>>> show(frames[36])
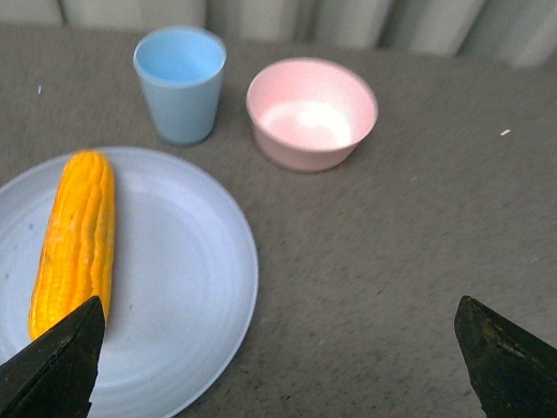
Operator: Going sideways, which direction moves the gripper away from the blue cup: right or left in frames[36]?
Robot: Right
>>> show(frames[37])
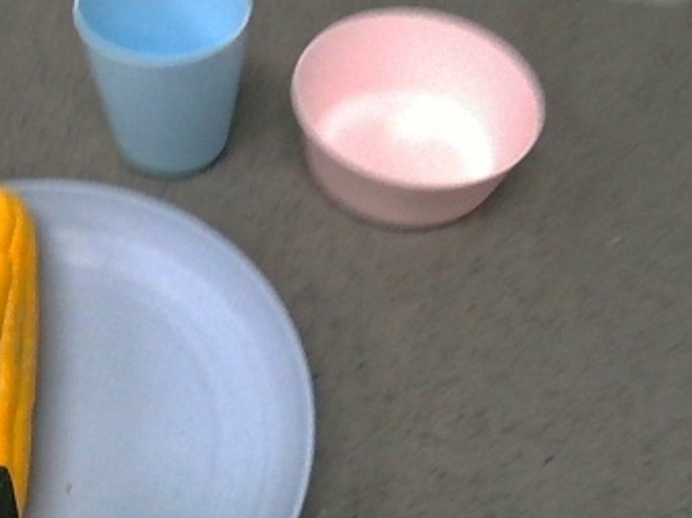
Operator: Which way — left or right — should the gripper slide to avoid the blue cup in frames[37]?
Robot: Right
